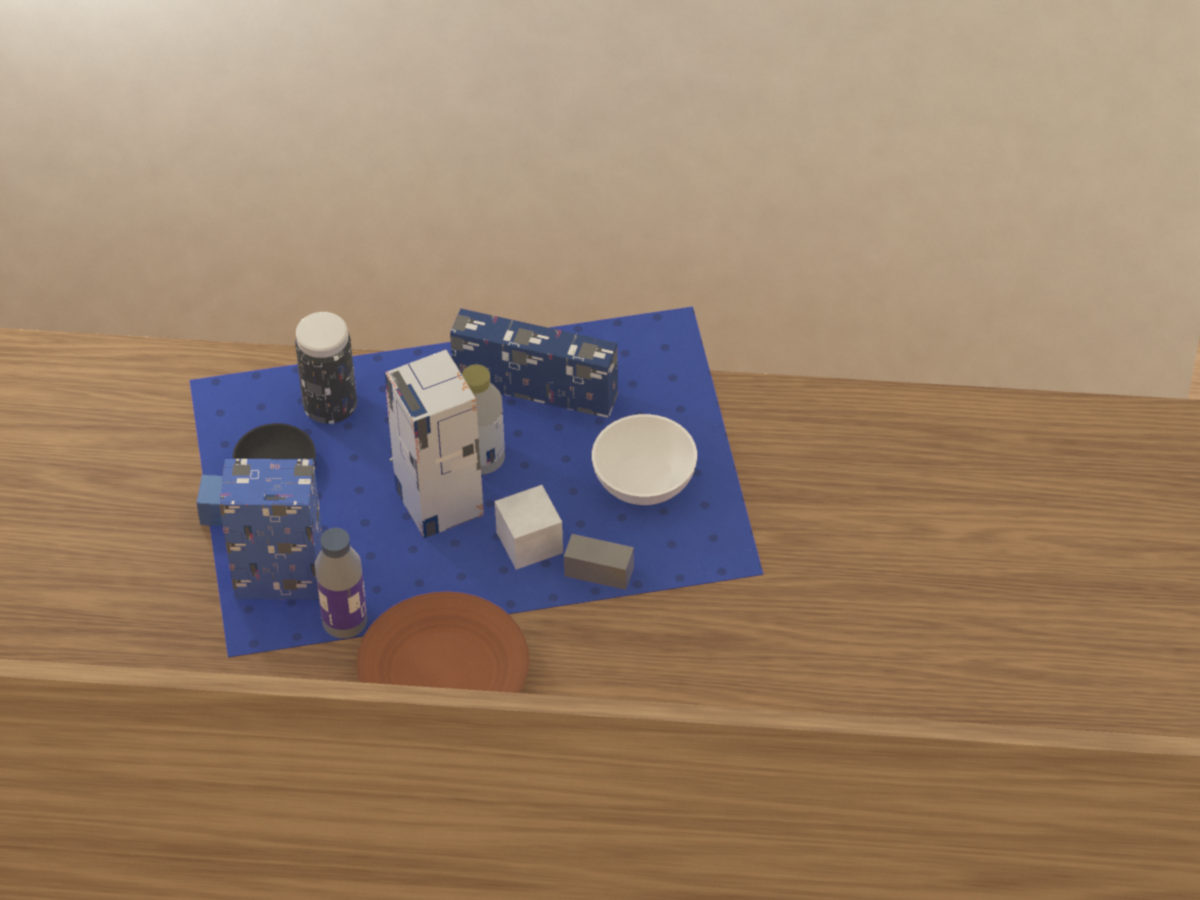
The camera is separated from the bottle at pixel x=340, y=585 by 3.6 metres.
The distance from the camera to pixel x=713, y=352 minus the distance to pixel x=480, y=450 comes out to 0.6 metres.
The actual distance between the box at pixel x=538, y=361 and pixel x=147, y=447 is close to 0.4 metres.
The box at pixel x=538, y=361 lies at roughly 3.8 metres from the camera.
Pixel x=147, y=447 lies at roughly 3.8 metres from the camera.
Seen from the camera, pixel x=437, y=664 lies at a depth of 3.6 metres.
The distance from pixel x=713, y=352 to the bottle at pixel x=340, y=585 is 0.9 metres.
